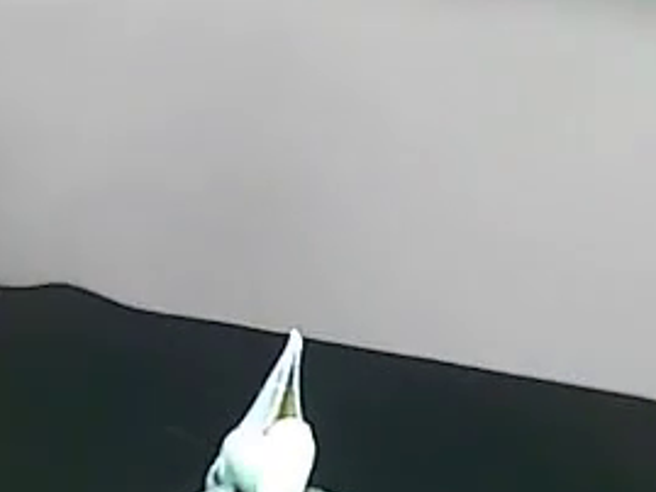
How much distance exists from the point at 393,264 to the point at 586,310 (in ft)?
0.34

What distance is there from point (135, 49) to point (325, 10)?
0.336 ft

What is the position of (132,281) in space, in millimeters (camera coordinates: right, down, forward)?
(-116, 21, 657)

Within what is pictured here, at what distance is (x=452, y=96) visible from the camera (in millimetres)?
513

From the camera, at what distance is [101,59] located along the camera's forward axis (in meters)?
0.56

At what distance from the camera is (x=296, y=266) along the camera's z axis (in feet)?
2.01

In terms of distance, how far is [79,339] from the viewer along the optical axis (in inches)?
25.36

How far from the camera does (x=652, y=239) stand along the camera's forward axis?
531 millimetres

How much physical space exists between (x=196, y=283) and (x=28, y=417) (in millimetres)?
122

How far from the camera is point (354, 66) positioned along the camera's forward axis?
0.52 m

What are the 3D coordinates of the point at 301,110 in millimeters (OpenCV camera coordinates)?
(-13, -65, 543)

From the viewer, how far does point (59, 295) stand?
2.218 feet

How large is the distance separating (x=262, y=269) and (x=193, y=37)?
0.473 ft

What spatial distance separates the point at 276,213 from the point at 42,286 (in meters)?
0.18

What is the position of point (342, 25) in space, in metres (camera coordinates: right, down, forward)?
(0.007, -0.099, 0.506)

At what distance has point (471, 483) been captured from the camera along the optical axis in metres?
0.54

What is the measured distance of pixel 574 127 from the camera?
50.5 centimetres

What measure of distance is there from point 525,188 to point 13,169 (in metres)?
0.29
